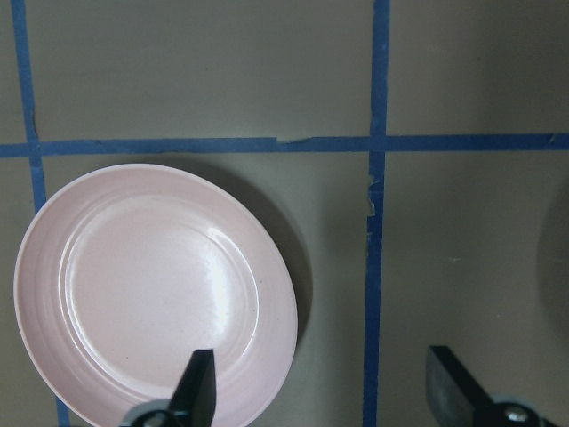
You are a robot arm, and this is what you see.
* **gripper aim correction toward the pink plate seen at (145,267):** left by 11.5 centimeters, up by 0.5 centimeters
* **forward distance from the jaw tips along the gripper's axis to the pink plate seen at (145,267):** 13.6 centimeters
